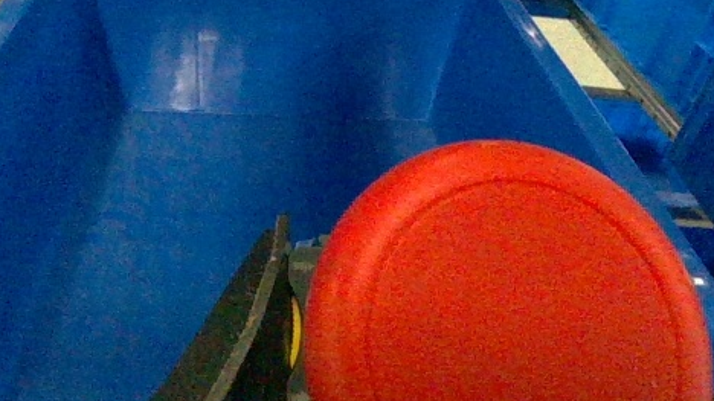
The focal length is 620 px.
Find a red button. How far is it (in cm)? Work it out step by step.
Pixel: (508, 308)
Endpoints: (307, 304), (701, 304)
Size in the image = 701 - 307 = 394 px
Physical size ~ 4.0 cm
Depth = focal length * physical size / size in the image = 620 * 4.0 / 394 = 6.3 cm
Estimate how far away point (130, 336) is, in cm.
39.7
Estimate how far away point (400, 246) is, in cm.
6.3
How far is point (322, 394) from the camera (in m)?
0.06
